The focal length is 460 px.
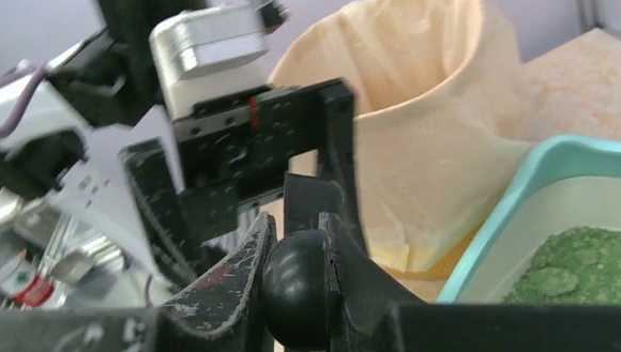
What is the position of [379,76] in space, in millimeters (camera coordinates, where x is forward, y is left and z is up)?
(624, -94, 135)

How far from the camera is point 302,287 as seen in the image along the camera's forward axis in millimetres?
100

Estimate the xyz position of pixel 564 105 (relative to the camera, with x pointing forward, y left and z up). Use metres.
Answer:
(0.717, -0.401, 0.112)

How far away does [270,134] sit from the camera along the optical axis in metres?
0.274

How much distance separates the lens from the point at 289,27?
77.7 cm

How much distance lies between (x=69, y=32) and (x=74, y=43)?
1.8cm

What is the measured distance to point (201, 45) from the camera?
0.213 meters

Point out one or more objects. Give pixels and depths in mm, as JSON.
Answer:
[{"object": "bin", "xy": [420, 101], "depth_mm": 390}]

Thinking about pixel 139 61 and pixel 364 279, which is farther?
pixel 139 61

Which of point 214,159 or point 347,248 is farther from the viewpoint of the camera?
point 214,159

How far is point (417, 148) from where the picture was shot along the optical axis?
0.414 meters

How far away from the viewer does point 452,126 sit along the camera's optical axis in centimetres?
40.2

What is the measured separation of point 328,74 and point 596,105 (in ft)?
1.366

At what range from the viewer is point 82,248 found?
107.7 centimetres

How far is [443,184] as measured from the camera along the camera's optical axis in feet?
1.417

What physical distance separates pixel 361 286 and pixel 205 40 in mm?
162

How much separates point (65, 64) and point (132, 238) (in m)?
0.294

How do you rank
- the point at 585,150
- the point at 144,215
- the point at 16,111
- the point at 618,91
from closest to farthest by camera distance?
the point at 144,215, the point at 16,111, the point at 585,150, the point at 618,91
